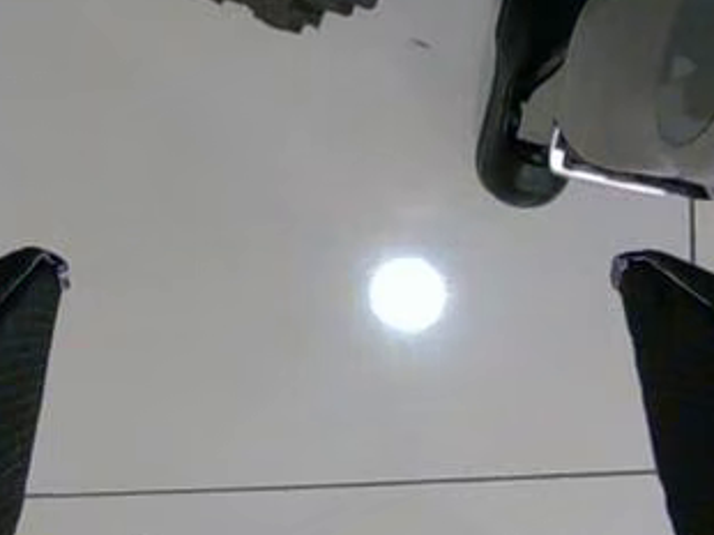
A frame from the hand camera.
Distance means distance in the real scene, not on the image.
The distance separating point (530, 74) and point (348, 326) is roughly 21 centimeters.
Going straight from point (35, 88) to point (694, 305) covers 56 centimeters.
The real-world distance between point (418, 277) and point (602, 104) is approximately 31 centimeters.
